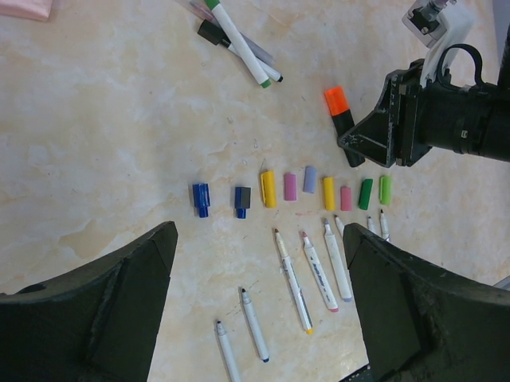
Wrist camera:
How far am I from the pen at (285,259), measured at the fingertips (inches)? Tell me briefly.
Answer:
8.4 inches away.
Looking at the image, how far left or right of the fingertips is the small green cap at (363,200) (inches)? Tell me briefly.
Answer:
Roughly 5.4 inches right for the small green cap at (363,200).
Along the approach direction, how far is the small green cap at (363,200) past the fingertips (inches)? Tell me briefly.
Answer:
Approximately 6.9 inches.
